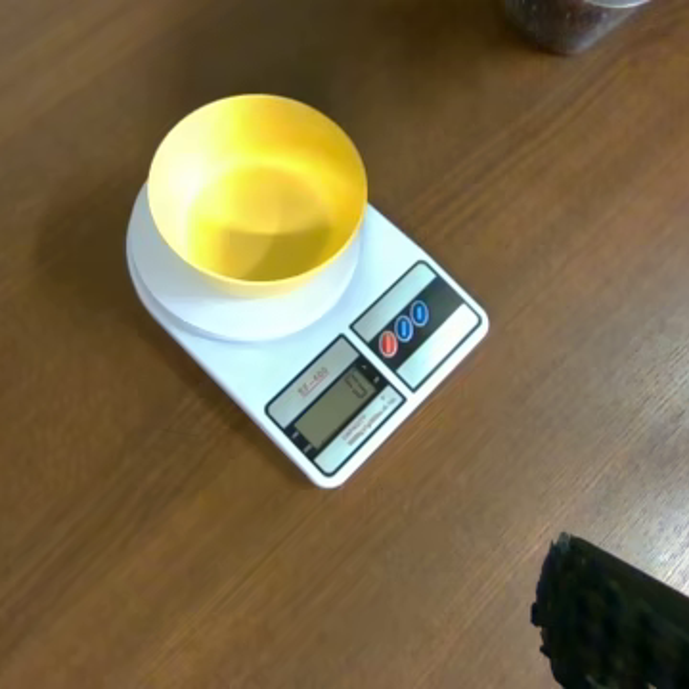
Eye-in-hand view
What advance is still needed to bring the fingertips level with the pale yellow bowl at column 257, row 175? Tell me briefly.
Estimated 12.9 inches.

Measure how far the white scale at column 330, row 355 is from the gripper's fingertips. Tell me briefly.
My estimate: 11.2 inches.

